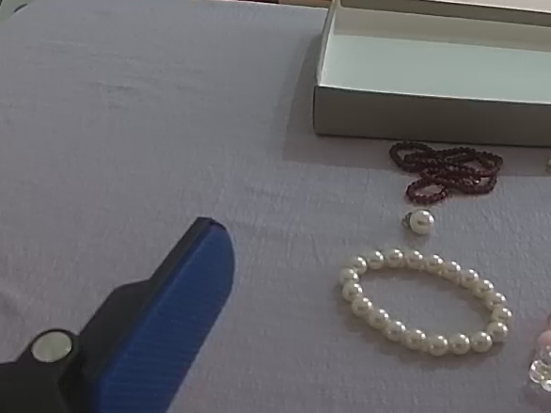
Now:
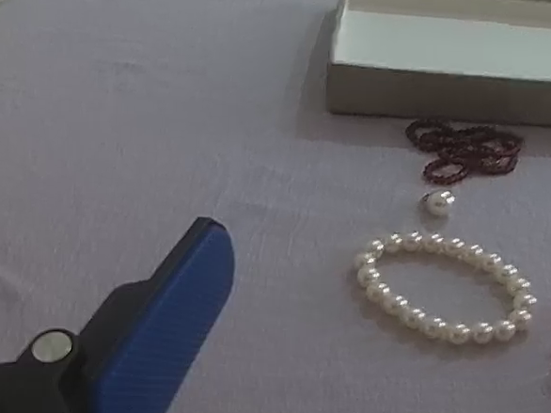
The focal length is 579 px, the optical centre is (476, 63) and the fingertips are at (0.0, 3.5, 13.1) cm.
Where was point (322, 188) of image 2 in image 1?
[309, 207]
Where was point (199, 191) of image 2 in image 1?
[192, 205]
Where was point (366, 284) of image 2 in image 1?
[351, 298]
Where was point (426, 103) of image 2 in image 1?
[409, 126]
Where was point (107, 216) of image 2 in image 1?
[104, 231]
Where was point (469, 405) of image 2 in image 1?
[449, 411]
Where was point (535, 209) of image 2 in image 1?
[514, 226]
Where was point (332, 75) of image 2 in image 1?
[318, 98]
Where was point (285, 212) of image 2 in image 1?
[274, 229]
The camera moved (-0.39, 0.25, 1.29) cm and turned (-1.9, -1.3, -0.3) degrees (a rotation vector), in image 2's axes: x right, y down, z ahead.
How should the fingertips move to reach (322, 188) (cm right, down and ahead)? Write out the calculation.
Match in image 1: (309, 207)
Lens distortion: too large to triangulate
Estimated depth: about 28.8 cm
Right of the camera: about -8.0 cm
Down from the camera: about 6.5 cm
From the fingertips = (right, down, depth) - fingertips = (-8.0, 6.5, 28.8) - (0.0, 3.5, 13.1) = (-8.0, 3.0, 15.7) cm
If I closed now, would that point be between the fingertips? no
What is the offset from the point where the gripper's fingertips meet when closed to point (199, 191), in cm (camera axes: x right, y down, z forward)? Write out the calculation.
Match in image 1: (192, 205)
Lens distortion: too large to triangulate
Estimated depth: about 26.6 cm
Right of the camera: about -14.1 cm
Down from the camera: about 6.5 cm
From the fingertips = (right, down, depth) - fingertips = (-14.1, 6.5, 26.6) - (0.0, 3.5, 13.1) = (-14.1, 3.0, 13.5) cm
If I closed now, would that point be between the fingertips? no
